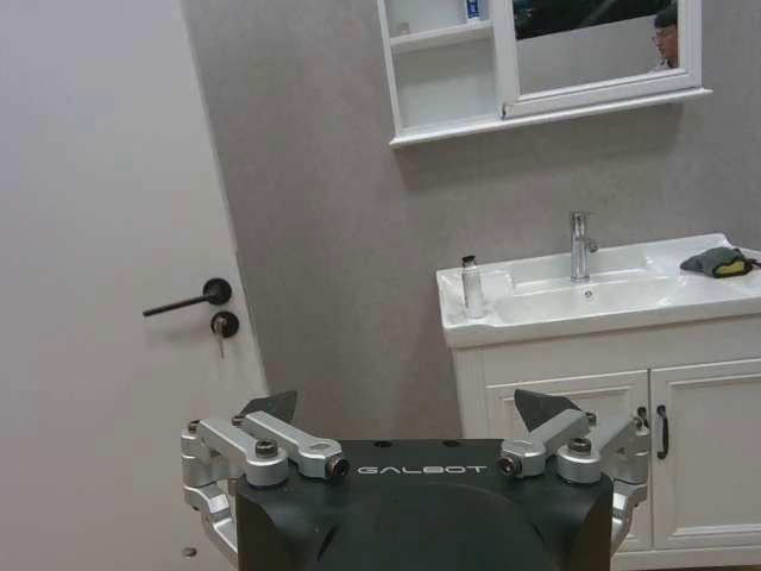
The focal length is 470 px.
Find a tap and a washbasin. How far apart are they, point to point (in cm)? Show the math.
Tap: at (583, 244), depth ~ 126.5 cm
Washbasin: at (637, 288), depth ~ 124.3 cm
Gap across the image ~ 18.3 cm
Depth gap = 126.5 - 124.3 = 2.2 cm
Total distance = sqrt(gap across the image**2 + depth gap**2) = sqrt(18.3**2 + 2.2**2) = 18.4 cm
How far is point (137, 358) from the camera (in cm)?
90.6
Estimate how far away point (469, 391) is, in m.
0.993
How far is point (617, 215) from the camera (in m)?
1.329
